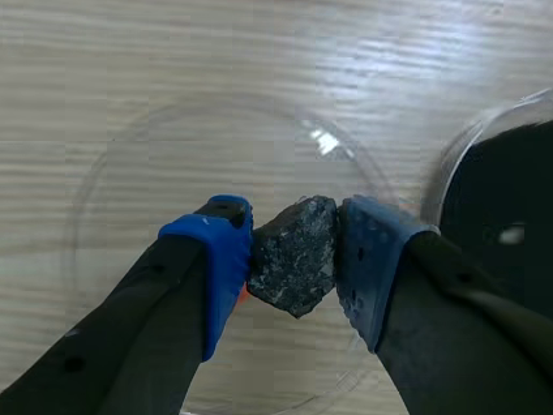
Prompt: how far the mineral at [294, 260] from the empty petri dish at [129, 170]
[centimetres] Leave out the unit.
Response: 5.5

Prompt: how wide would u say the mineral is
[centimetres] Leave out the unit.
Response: 2.2

